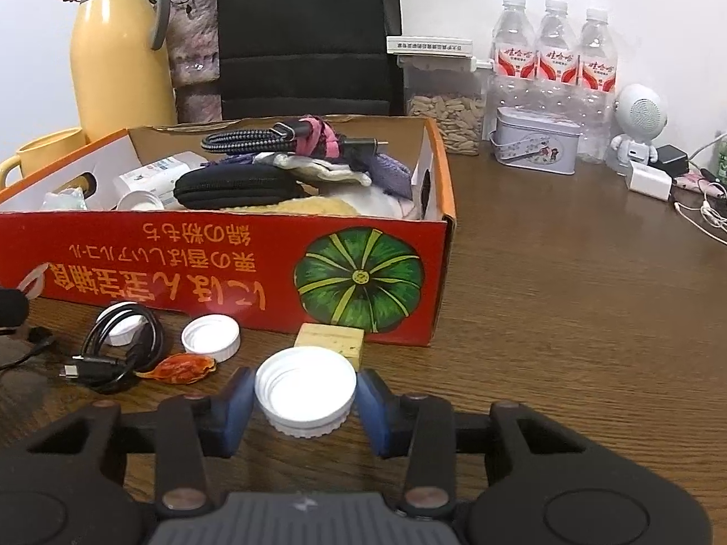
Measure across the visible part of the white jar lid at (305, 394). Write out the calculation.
Real size ≈ 3.5 cm
Endpoints: (305, 346), (305, 437)
Size in pixels = 437 − 346 = 91 px
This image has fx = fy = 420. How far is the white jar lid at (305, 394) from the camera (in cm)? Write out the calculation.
Distance = focal length × real size ÷ size in pixels = 420 × 3.5 ÷ 91 = 16.2 cm
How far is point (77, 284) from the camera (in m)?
0.237
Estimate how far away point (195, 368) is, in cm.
18.8
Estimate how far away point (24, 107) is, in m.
0.900
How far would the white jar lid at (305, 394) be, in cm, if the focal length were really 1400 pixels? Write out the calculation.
Distance = focal length × real size ÷ size in pixels = 1400 × 3.5 ÷ 91 = 53.8 cm
